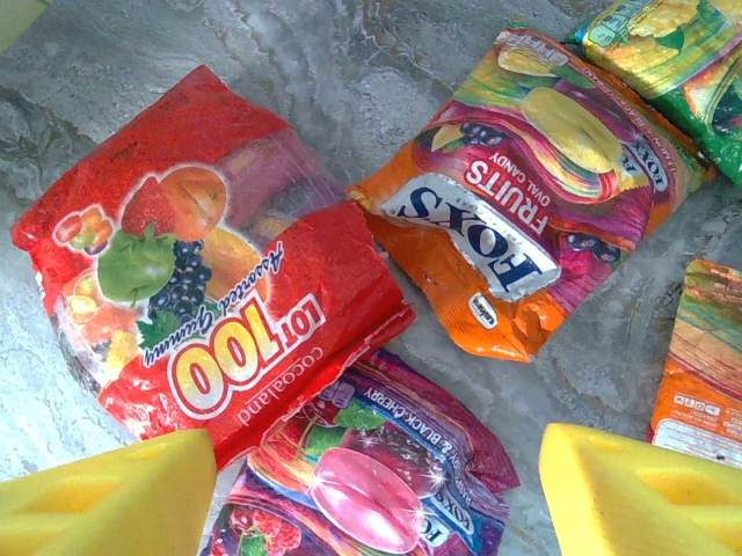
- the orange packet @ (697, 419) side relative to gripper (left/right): Right
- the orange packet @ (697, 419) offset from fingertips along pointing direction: 8.1 cm
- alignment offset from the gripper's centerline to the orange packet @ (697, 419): Right 14.1 cm and down 6.8 cm
